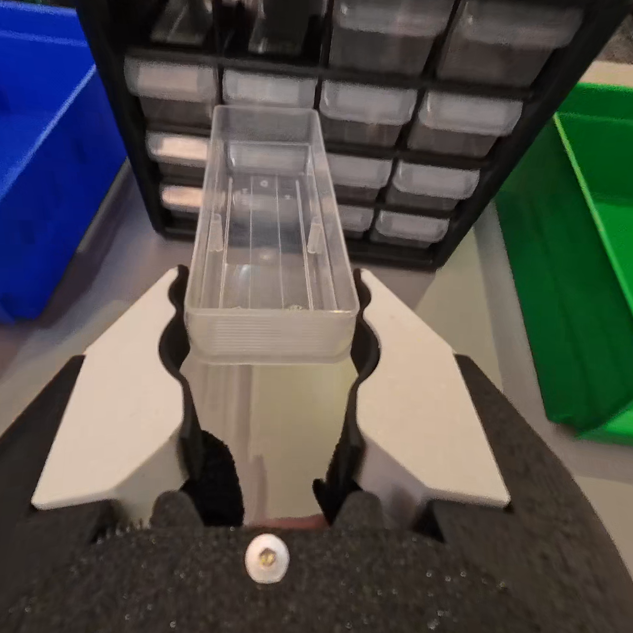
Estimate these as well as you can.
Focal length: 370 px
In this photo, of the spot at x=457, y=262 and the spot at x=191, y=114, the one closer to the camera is the spot at x=191, y=114.
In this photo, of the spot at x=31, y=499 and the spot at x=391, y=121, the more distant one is the spot at x=391, y=121.
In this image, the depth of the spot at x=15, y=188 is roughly 21 centimetres.
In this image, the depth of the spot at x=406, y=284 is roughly 34 centimetres.
